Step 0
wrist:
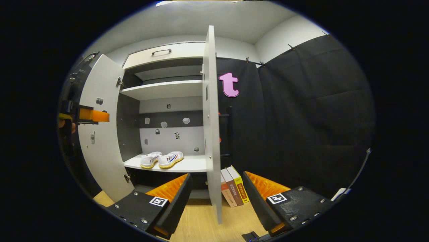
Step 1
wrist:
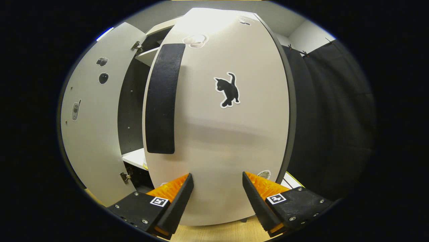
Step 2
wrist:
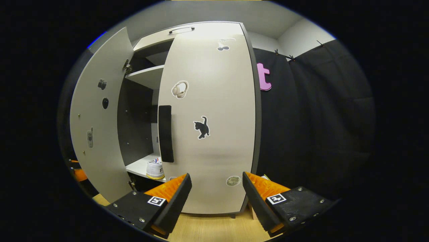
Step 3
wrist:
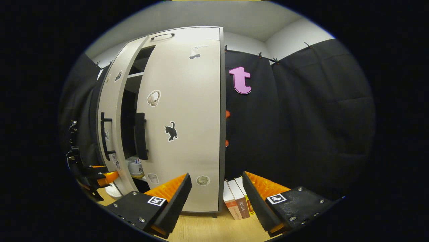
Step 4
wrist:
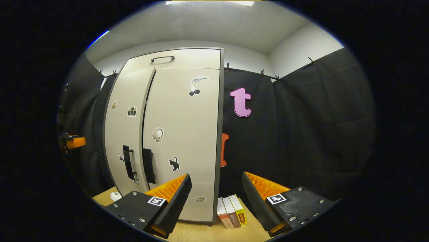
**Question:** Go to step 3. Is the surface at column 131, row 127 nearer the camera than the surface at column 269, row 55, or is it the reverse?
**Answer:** The surface at column 131, row 127.

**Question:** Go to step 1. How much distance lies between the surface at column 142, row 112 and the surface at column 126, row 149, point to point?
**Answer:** Roughly 0.195 m.

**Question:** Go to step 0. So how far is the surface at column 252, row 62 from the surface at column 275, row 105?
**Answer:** Roughly 0.645 m.

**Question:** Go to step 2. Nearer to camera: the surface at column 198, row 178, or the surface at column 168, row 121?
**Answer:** The surface at column 168, row 121.

